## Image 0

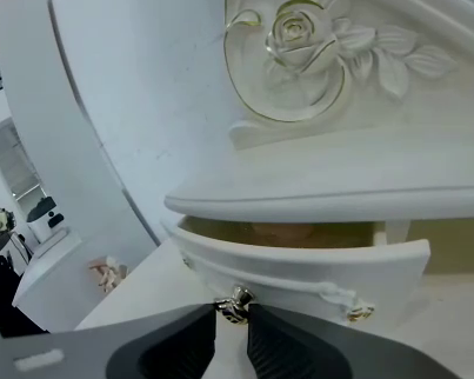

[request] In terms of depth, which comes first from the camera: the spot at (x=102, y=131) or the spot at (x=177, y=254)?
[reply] the spot at (x=177, y=254)
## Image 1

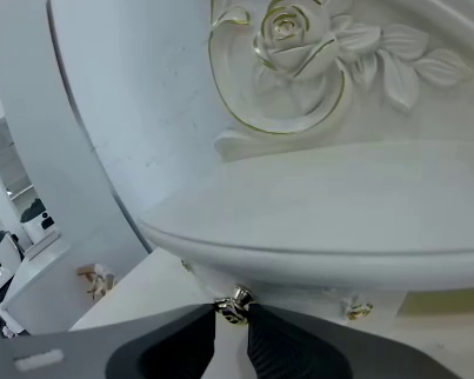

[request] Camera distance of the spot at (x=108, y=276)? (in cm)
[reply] around 38 cm
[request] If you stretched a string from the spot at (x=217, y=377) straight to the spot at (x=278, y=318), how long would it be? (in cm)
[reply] around 6 cm
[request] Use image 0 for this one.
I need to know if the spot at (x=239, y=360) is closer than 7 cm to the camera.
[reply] no
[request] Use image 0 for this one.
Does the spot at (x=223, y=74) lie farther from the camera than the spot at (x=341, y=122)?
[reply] yes
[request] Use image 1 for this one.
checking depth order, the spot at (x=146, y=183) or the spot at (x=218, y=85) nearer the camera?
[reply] the spot at (x=218, y=85)
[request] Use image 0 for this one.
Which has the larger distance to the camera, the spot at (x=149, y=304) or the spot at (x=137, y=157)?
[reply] the spot at (x=137, y=157)
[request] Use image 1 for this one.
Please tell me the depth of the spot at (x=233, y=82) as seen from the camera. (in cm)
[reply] around 16 cm
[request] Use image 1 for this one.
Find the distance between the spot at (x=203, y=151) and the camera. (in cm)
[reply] around 30 cm
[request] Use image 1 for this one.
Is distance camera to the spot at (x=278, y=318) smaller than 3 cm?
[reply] no
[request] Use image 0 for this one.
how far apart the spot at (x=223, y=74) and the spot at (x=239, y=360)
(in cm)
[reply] around 34 cm
